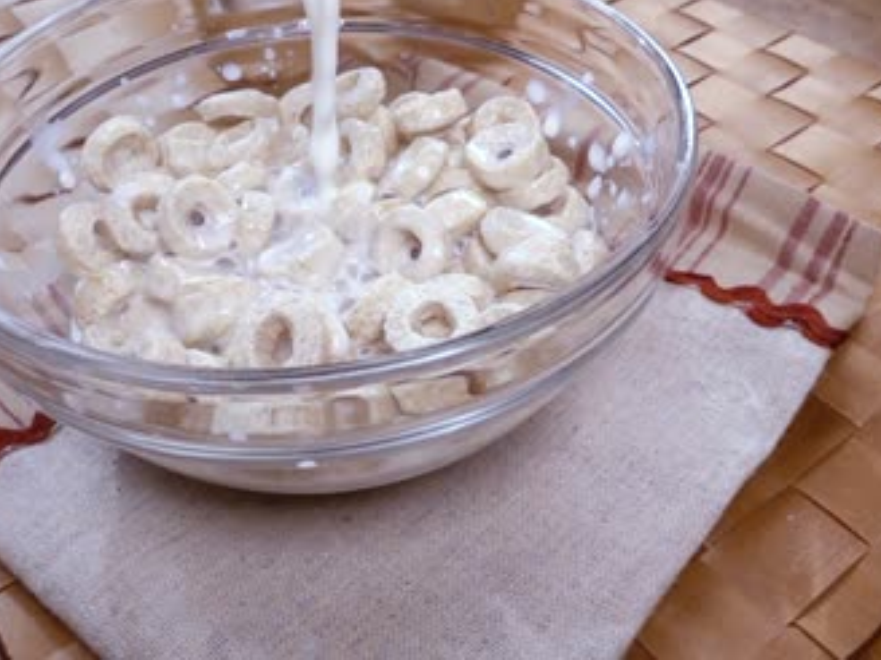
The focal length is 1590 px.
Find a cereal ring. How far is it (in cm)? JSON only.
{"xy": [280, 336], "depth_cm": 26.0}
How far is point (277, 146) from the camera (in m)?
0.317
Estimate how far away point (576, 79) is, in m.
0.317
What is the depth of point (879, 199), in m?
0.320
